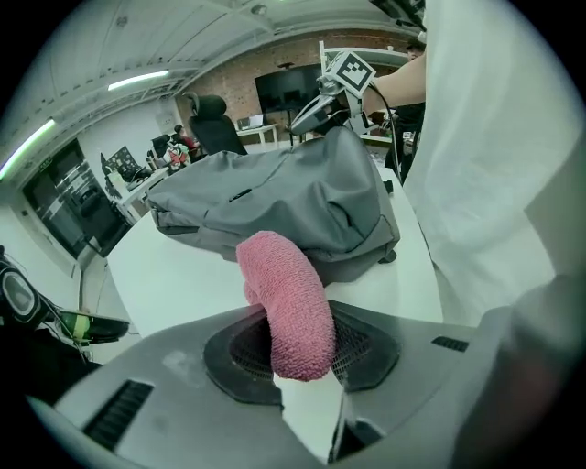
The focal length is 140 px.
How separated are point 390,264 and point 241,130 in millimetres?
3529

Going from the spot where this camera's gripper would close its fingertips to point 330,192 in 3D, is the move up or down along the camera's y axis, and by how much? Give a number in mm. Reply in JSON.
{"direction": "up", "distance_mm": 86}

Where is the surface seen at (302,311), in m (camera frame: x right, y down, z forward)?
(0.003, 0.043, 0.071)

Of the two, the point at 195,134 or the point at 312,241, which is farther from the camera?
the point at 195,134

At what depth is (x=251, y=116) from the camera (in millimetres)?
2351

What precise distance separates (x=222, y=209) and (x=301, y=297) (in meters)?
0.120

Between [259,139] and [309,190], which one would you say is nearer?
[309,190]

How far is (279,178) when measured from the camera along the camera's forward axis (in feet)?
0.712

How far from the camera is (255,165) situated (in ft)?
1.060

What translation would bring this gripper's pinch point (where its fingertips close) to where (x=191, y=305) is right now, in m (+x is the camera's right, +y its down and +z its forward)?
(-0.150, 0.044, 0.039)

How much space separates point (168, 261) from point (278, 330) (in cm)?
26.9

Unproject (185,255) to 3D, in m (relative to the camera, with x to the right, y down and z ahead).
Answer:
(-0.200, 0.039, 0.210)

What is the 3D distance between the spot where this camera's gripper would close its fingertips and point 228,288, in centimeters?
11.4

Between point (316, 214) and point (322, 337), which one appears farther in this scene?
point (316, 214)

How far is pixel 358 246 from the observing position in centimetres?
10.5

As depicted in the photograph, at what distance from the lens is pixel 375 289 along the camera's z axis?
0.148 metres

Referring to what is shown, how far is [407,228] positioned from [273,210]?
24.3 cm

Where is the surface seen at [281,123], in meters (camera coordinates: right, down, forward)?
(-0.308, -2.286, 2.410)

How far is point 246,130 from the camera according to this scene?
224.6cm

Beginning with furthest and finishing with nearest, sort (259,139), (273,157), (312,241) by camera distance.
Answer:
(259,139) → (273,157) → (312,241)

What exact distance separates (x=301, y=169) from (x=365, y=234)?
0.573 feet

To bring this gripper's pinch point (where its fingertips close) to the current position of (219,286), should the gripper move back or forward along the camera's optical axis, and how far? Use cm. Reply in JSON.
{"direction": "forward", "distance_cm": 5.8}

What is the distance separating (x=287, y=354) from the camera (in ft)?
0.197

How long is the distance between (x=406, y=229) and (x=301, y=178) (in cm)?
20.3

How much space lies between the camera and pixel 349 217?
102mm

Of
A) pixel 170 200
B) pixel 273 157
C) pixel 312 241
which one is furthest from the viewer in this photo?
pixel 273 157

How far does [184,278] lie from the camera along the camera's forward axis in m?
0.179
